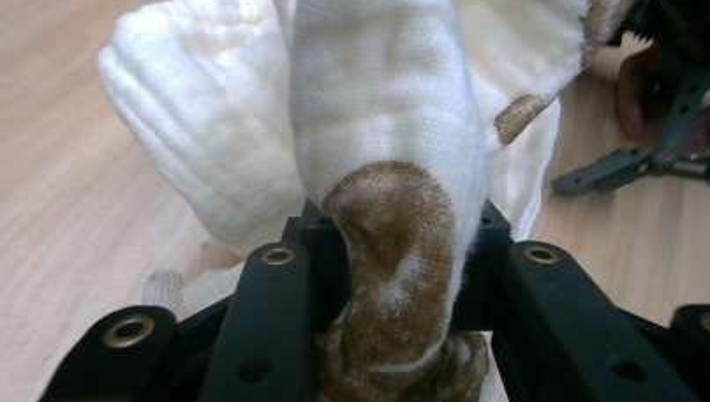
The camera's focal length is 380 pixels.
* **the table at (64,168) distance from viewpoint:** 16 centimetres
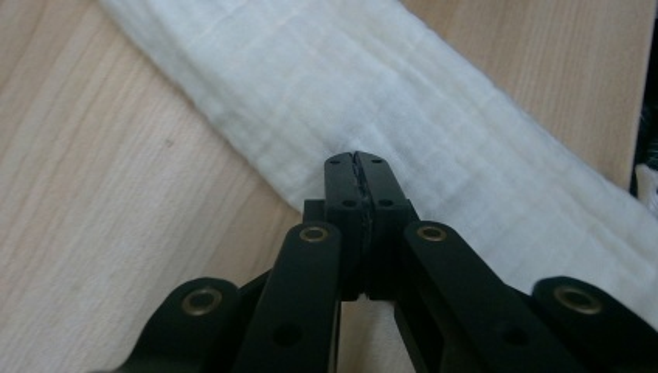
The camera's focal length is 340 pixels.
* **the point at (413,111) distance from viewpoint:** 12 centimetres
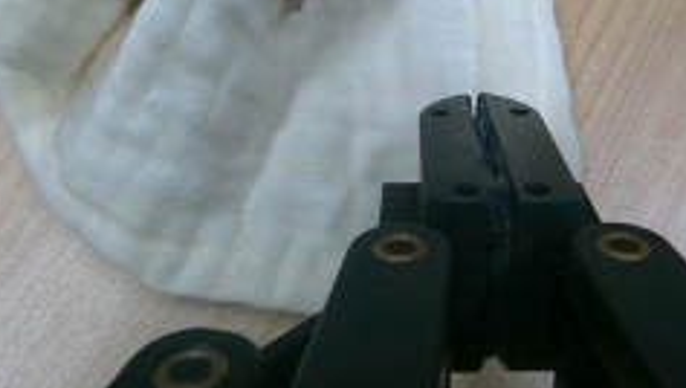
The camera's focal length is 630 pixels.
* **the point at (542,386) distance from viewpoint:** 10 centimetres
